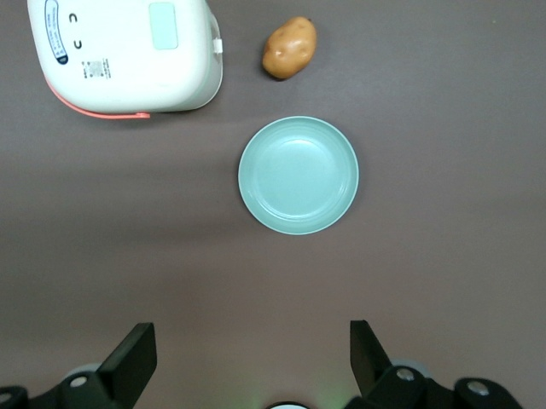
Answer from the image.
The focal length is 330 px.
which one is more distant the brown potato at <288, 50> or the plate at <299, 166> I'd go with the plate.
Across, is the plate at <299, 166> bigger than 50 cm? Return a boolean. false
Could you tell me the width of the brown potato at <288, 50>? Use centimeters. Just about 8.9 cm.
